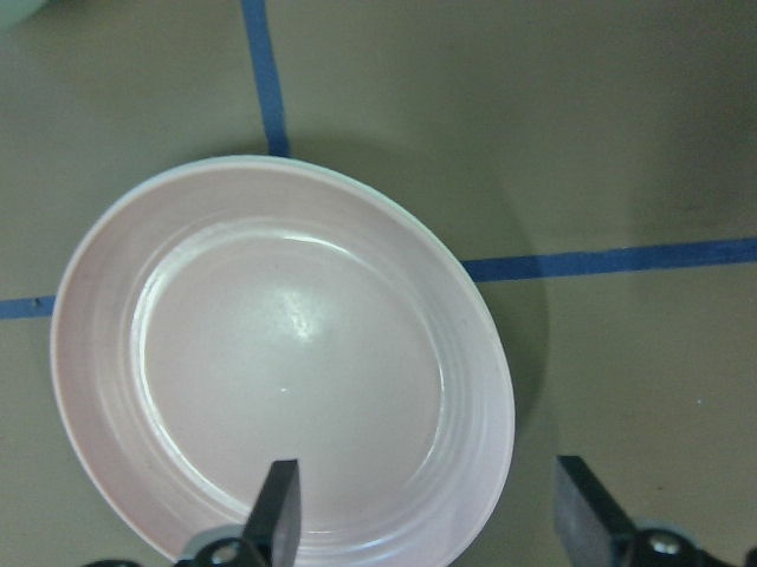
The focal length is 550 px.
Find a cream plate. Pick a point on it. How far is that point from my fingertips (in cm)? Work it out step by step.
Where the fingertips would meet: pixel (424, 482), depth ≈ 16.0 cm
Cream plate: pixel (256, 313), depth ≈ 24.7 cm
Forward = object depth - fingertip depth = 24.7 - 16.0 = 8.7 cm
Right of the fingertips ≈ -6.9 cm
Down from the fingertips ≈ -4.5 cm
Straight-line distance = sqrt(forward^2 + right^2 + down^2) = sqrt(8.7^2 + (-6.9)^2 + (-4.5)^2) = 12.0 cm
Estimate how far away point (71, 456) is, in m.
0.300
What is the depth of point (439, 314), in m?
0.225
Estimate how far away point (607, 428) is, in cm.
24.5
